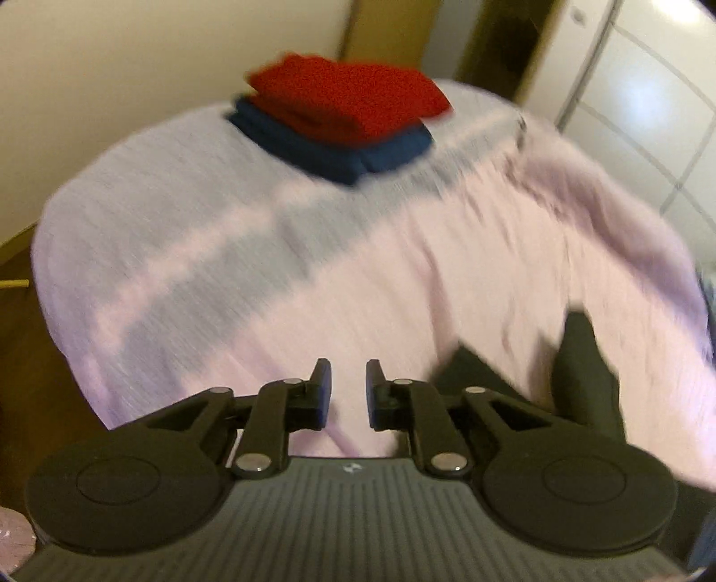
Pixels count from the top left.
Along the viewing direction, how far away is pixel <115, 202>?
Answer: It's 26.3 centimetres away.
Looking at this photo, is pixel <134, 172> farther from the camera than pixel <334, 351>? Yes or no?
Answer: yes
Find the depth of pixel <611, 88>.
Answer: Somewhere near 121.5 centimetres.
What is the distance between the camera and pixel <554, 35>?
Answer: About 124.1 centimetres.
